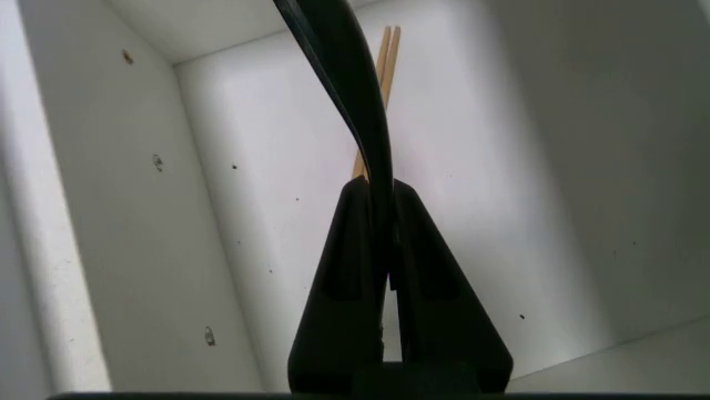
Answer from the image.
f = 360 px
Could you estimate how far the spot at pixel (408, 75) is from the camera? 9.3 in
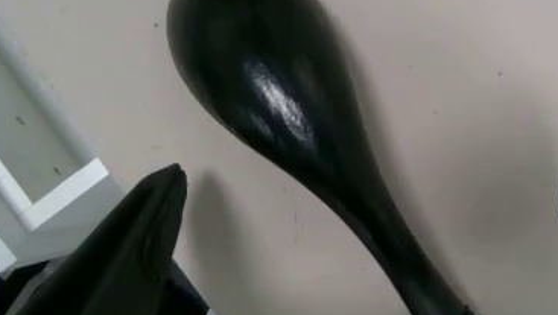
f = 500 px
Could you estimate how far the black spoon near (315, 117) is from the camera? 4.1 in
